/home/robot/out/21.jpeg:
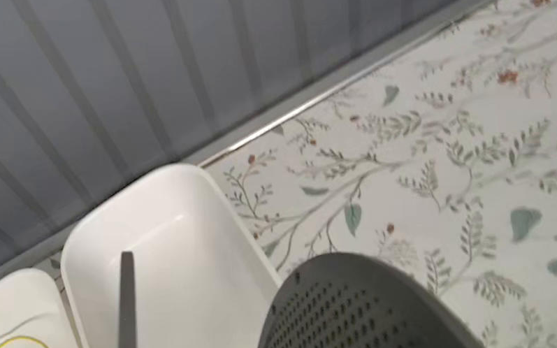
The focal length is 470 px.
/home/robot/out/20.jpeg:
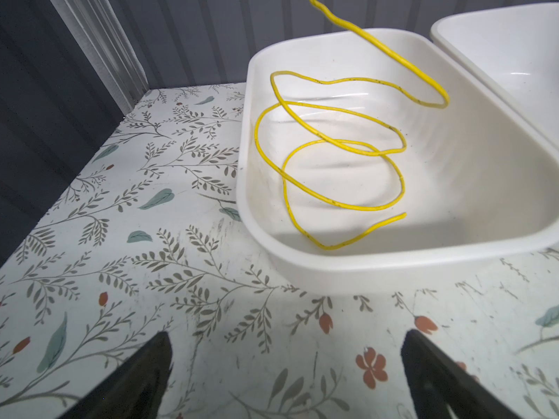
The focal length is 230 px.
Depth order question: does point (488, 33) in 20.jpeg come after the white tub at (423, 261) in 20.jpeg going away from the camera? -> Yes.
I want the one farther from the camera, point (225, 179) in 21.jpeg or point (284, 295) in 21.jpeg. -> Point (225, 179) in 21.jpeg.
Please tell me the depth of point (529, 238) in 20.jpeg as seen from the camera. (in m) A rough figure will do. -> 0.09 m.
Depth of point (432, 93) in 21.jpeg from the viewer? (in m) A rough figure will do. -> 0.53 m.
